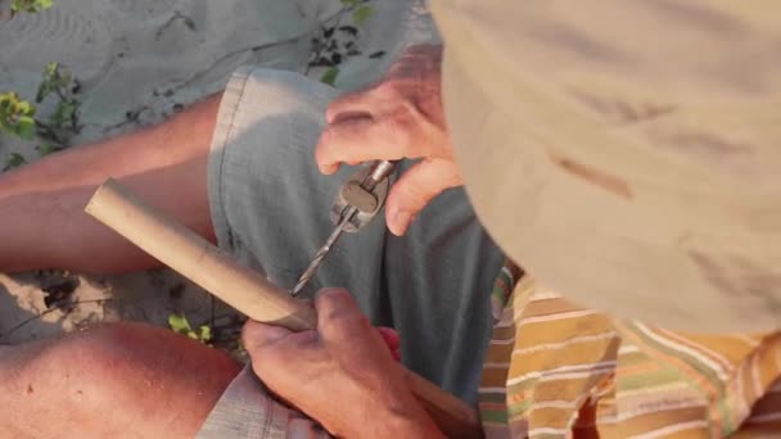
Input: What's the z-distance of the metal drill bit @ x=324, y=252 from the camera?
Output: 43.4 in
